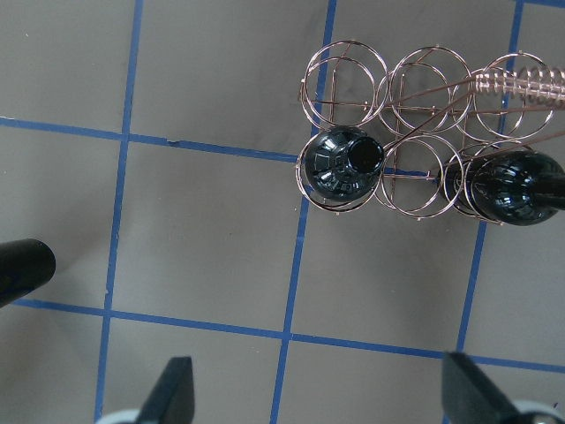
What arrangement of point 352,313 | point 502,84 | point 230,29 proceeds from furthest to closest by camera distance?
point 352,313 > point 230,29 > point 502,84

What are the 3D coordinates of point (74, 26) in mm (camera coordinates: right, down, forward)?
(-271, -233, 517)

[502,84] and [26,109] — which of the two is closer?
[502,84]

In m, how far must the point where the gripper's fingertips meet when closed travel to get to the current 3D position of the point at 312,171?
0.237

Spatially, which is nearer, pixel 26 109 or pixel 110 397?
pixel 26 109

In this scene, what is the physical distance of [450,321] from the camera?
553 mm

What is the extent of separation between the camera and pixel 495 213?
388mm

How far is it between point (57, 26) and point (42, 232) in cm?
26.7

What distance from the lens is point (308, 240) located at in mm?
543

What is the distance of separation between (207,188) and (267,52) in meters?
0.191

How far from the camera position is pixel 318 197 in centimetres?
53.9

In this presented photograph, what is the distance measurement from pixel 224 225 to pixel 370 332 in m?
0.245

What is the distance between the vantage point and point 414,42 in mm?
520

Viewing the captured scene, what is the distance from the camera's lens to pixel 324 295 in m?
0.550

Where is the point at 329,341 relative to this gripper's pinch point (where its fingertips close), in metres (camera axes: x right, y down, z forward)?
(0.047, 0.120, 0.397)

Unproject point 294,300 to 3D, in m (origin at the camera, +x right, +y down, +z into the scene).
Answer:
(0.009, 0.123, 0.551)

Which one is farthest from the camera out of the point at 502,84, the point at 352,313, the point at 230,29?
the point at 352,313

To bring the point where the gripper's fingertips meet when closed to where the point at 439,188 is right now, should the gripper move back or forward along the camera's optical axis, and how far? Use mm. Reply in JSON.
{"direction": "forward", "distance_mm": 324}

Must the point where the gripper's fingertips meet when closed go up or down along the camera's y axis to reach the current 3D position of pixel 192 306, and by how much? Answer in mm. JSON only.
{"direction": "down", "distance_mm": 72}

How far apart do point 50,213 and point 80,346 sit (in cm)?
18.6

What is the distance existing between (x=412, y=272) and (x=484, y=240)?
0.340ft

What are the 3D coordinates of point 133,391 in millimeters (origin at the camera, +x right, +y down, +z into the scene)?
(-213, 252, 563)

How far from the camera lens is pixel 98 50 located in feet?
1.705

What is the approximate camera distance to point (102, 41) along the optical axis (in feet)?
1.701

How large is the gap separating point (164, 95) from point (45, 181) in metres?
0.195

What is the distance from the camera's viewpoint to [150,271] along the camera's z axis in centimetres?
54.7

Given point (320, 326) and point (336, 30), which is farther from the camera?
point (320, 326)
